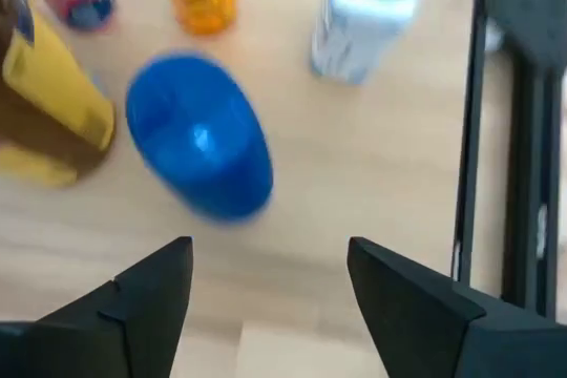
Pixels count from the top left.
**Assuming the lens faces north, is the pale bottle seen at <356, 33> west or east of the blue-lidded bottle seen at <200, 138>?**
East.

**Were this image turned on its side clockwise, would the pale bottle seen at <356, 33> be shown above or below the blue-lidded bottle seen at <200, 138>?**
Below.

